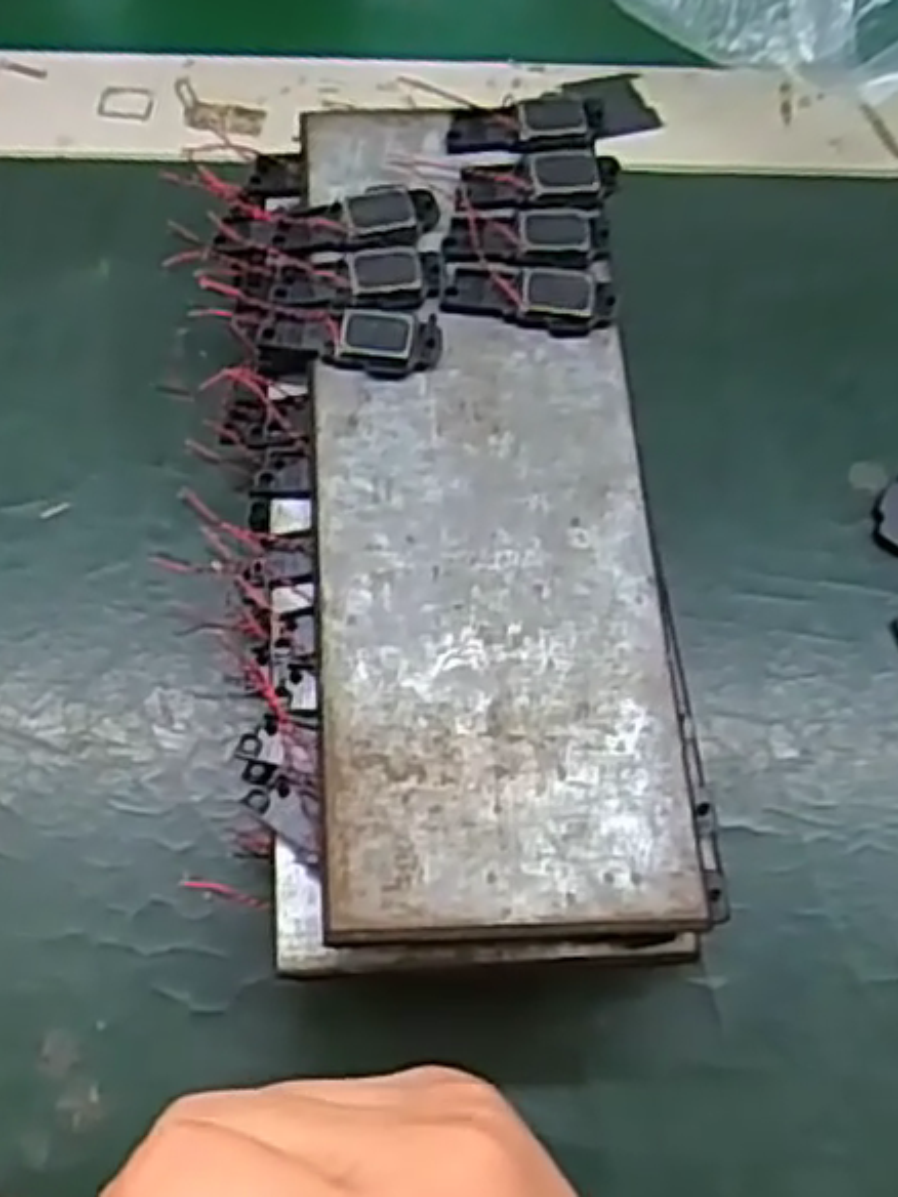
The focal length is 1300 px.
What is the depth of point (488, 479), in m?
0.275
